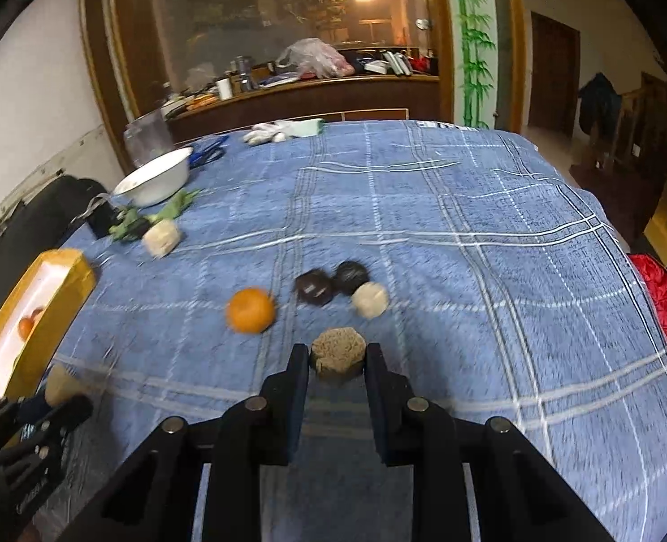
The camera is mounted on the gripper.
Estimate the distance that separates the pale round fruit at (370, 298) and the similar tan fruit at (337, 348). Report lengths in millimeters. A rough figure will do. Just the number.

62

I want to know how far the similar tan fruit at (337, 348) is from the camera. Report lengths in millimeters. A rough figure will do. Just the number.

114

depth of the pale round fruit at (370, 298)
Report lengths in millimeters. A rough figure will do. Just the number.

171

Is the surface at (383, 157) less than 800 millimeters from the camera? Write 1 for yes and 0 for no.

1

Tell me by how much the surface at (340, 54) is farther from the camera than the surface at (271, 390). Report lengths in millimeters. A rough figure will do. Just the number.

588

